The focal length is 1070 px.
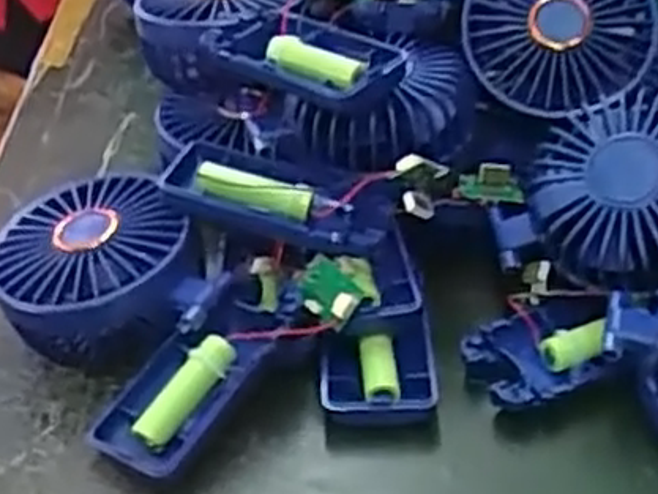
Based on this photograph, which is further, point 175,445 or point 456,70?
point 456,70

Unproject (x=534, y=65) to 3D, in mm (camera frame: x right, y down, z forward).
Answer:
(94, -83, 486)

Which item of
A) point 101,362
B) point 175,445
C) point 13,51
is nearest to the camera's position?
point 175,445

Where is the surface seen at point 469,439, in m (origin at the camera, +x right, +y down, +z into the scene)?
(0.056, 0.076, 0.423)

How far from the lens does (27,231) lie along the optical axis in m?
0.46

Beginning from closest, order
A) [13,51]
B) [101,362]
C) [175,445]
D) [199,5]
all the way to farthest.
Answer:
1. [175,445]
2. [101,362]
3. [199,5]
4. [13,51]

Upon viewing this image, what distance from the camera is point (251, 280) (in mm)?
445

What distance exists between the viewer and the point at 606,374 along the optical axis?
0.43 metres

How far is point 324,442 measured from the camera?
1.386 ft

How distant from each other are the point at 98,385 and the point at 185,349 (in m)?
0.05

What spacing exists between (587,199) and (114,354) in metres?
0.20

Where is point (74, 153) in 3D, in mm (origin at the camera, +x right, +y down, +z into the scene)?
(-140, -51, 590)

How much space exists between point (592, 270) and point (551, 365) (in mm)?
43

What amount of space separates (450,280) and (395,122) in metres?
0.07

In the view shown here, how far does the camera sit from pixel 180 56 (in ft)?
1.73

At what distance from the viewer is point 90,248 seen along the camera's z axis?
1.471 feet

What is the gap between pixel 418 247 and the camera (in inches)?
19.09

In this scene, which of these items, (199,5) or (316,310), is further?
(199,5)

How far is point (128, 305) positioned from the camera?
42.8 centimetres

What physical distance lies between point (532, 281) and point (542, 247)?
1.7 centimetres

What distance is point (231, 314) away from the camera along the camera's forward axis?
1.430ft

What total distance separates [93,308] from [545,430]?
18.6cm

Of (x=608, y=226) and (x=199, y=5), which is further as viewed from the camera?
(x=199, y=5)
